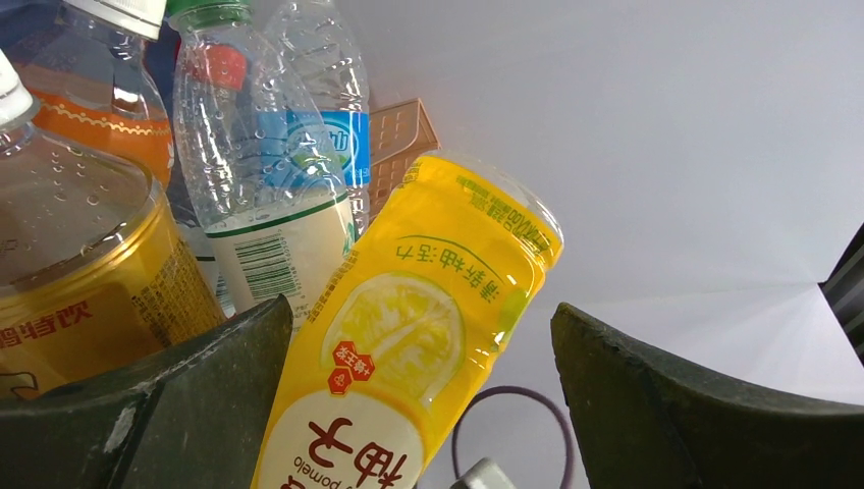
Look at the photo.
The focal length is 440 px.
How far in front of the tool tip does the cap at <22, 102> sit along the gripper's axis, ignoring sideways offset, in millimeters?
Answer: About 6 millimeters.
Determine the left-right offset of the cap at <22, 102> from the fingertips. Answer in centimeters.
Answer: Left 8.9 centimeters.
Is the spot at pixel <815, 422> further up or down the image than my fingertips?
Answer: Down.
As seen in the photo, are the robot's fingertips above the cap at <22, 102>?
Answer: No.
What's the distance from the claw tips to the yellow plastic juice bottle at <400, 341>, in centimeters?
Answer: About 2.0 centimeters.
